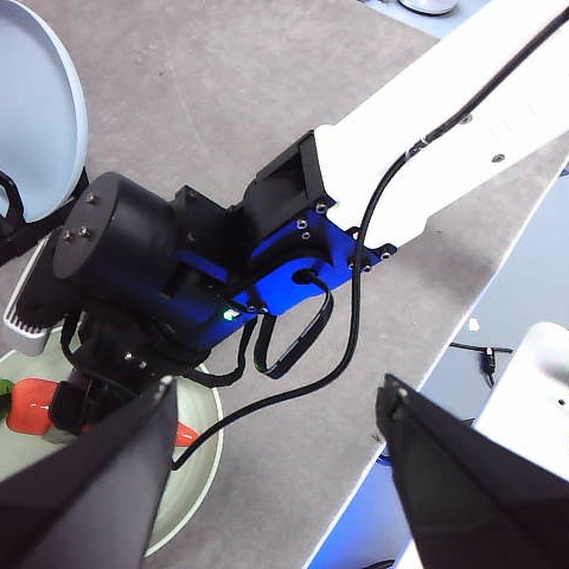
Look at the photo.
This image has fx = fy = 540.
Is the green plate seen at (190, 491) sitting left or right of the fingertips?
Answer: left
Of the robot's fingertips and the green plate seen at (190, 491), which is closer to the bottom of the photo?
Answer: the green plate seen at (190, 491)
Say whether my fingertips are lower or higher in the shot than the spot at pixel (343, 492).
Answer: higher
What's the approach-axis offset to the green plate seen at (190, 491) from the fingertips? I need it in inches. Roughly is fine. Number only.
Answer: 8
